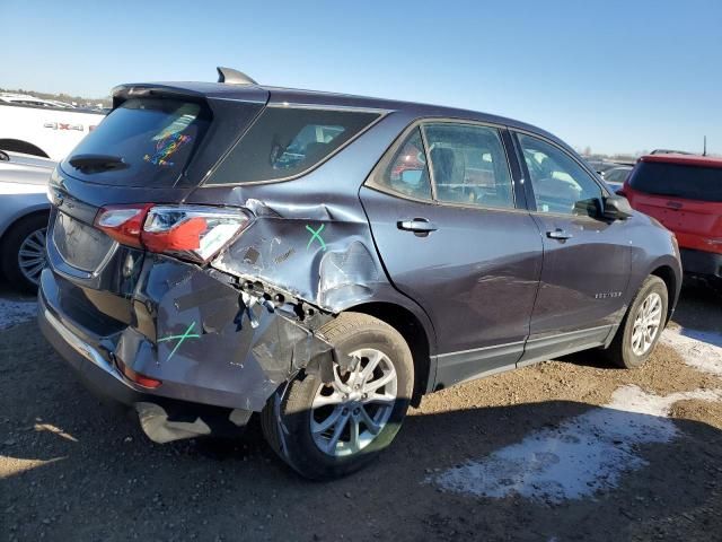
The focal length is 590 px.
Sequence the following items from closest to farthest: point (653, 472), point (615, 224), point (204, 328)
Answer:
point (204, 328), point (653, 472), point (615, 224)

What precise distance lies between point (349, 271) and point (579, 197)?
2174 mm

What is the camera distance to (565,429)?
3.82 meters

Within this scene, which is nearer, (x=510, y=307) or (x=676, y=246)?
(x=510, y=307)

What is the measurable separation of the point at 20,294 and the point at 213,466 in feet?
10.7

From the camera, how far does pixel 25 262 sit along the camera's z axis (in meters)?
5.19

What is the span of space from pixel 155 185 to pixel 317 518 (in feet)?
5.44

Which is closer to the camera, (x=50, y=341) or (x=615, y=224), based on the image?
(x=50, y=341)

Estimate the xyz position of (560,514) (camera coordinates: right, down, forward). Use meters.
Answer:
(0.98, 1.20, 2.91)

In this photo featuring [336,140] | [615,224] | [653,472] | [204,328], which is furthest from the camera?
[615,224]

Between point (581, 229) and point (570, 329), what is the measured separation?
0.70m

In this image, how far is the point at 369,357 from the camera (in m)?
2.97

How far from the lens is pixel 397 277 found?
289 cm

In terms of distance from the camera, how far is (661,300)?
199 inches

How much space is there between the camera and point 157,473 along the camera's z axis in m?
2.91

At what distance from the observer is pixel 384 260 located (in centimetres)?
284

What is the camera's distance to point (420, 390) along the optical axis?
3.32 m

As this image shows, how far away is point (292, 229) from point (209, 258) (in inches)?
15.5

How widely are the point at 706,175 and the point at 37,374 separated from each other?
7238 millimetres

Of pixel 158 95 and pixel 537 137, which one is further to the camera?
pixel 537 137

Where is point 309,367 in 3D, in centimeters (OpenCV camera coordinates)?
(-24, 45, 272)

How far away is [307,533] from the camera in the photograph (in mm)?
2602

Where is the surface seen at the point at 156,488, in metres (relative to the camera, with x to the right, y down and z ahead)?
(-0.97, 1.03, 2.80)
